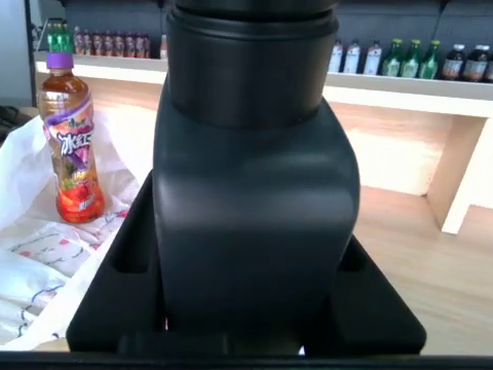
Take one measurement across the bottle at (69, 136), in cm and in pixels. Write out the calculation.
Actual span ≈ 20.5 cm
Opposite edges: (58, 52), (82, 222)
Span in pixels = sqrt((82 - 58)^2 + (222 - 52)^2) = 172 px
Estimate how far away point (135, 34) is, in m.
1.748
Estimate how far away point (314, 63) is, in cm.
5.8
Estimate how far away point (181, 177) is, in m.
0.057
